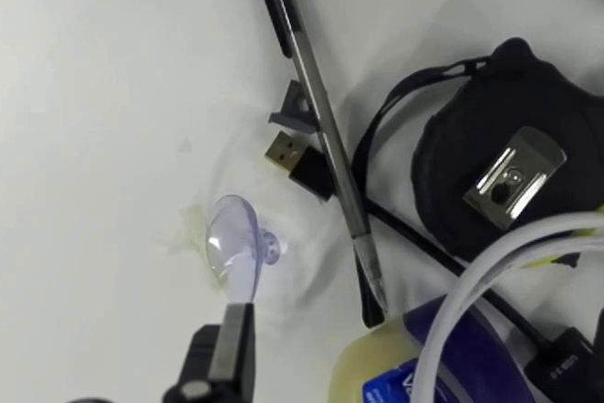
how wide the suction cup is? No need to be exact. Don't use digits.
Twenty-eight millimetres.

